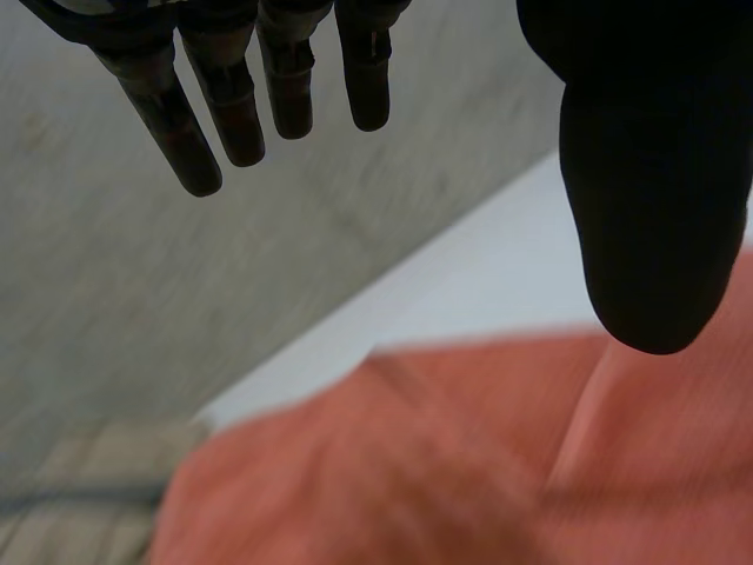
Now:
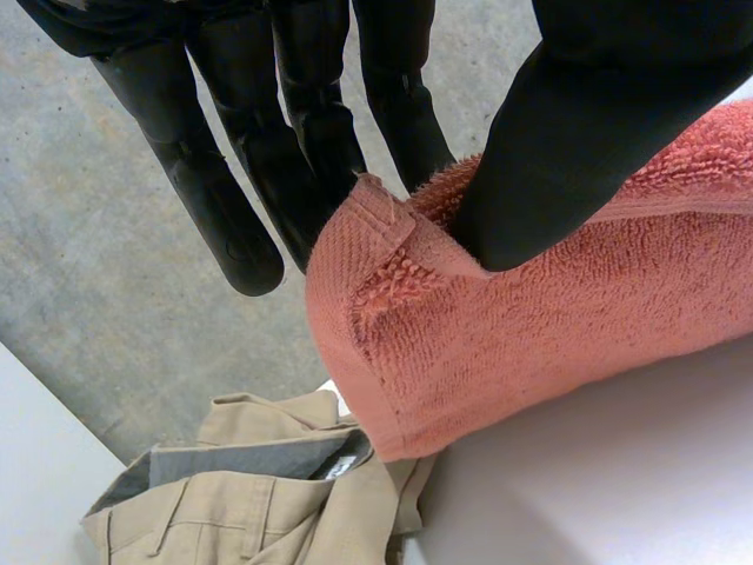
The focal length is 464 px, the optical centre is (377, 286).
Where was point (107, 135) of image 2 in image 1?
out of view
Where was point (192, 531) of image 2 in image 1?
out of view
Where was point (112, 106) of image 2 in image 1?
out of view
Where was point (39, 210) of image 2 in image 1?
out of view
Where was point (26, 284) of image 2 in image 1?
out of view
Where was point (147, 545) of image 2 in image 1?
out of view
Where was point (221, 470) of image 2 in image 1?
[55, 506]
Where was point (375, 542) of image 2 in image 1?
out of view
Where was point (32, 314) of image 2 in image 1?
out of view
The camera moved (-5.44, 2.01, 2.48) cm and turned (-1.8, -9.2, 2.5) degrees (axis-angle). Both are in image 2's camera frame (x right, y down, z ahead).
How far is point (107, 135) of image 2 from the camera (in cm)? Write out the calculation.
In image 1: out of view, so can't triangulate
Depth by eye ≈ 57.2 cm
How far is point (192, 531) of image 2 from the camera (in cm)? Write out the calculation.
In image 1: out of view, so can't triangulate
Depth by eye ≈ 32.2 cm
